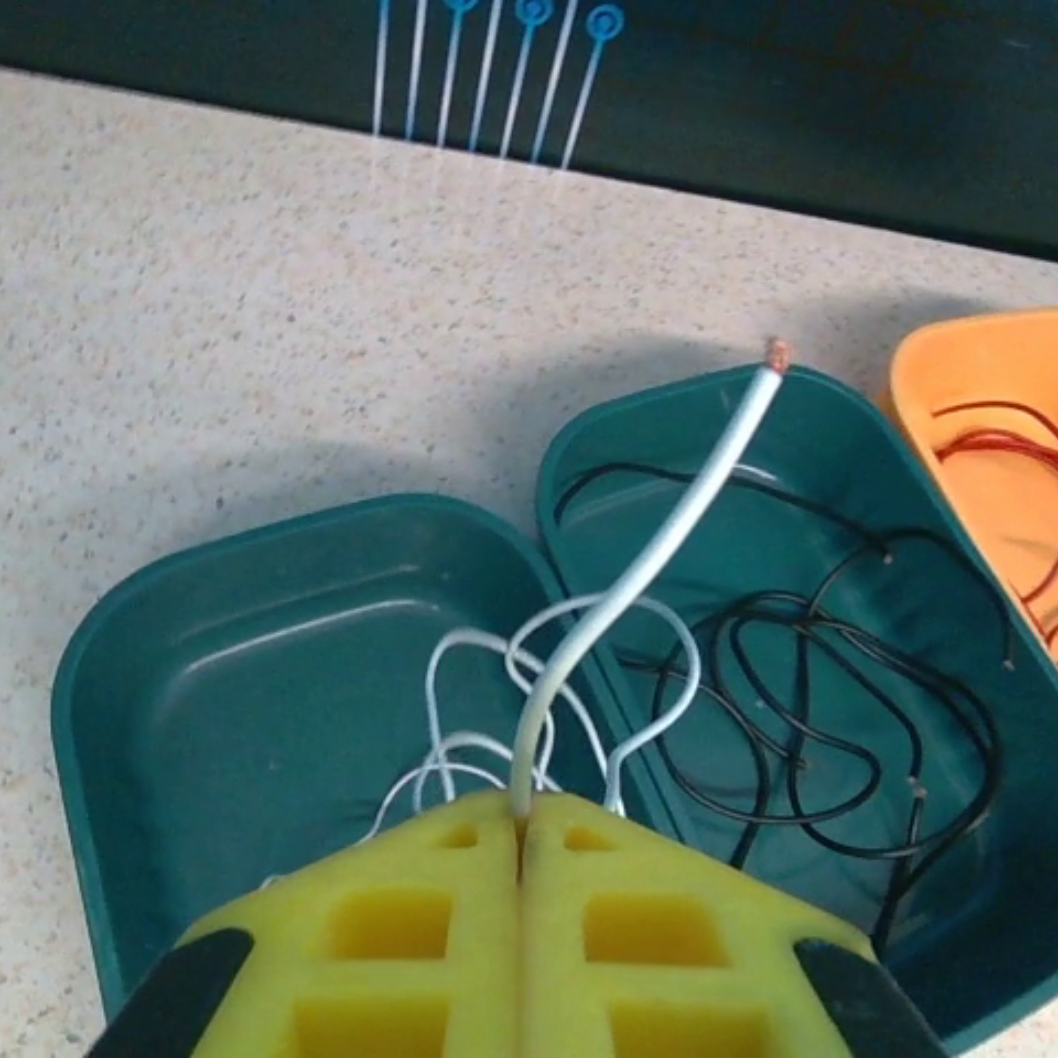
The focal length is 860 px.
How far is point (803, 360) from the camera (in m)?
0.464
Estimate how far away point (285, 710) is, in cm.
32.3
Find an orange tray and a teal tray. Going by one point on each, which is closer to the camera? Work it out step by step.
Orange tray: pixel (1054, 362), depth ≈ 44.0 cm
Teal tray: pixel (241, 704), depth ≈ 32.0 cm
Depths: 32.0 < 44.0
Closer: teal tray
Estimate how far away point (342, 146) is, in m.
0.476
